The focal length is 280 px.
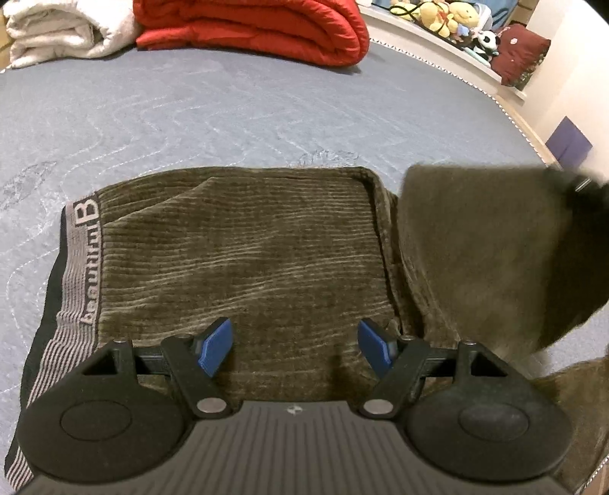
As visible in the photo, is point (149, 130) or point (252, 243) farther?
point (149, 130)

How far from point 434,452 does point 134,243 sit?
256 millimetres

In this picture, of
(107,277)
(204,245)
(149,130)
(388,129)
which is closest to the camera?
(107,277)

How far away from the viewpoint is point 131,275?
21.3 centimetres

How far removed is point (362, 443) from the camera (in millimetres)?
49

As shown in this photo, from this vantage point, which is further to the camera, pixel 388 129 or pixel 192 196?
pixel 388 129

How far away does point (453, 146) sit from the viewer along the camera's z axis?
0.53 metres

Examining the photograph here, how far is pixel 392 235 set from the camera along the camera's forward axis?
297 mm

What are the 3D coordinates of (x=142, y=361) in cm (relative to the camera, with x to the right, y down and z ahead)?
(-5.3, 3.6, 8.1)

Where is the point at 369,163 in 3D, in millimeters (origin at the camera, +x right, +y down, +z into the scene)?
(106, -141, 400)

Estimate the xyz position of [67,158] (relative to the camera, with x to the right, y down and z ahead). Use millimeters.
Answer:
(-324, -138, 278)

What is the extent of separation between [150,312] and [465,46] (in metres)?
1.71

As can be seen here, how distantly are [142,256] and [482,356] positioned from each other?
251 mm

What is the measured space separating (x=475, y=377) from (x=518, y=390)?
15mm

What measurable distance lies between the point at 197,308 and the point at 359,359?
5.59 inches

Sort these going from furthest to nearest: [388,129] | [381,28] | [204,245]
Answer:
[381,28], [388,129], [204,245]

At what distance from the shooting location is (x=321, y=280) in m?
0.26

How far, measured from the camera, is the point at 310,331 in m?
0.23

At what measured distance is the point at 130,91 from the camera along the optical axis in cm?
38.8

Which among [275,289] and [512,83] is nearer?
[275,289]

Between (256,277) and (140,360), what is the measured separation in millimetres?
165

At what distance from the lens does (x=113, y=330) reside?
18.5 centimetres

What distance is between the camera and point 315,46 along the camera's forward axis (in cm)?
54.8
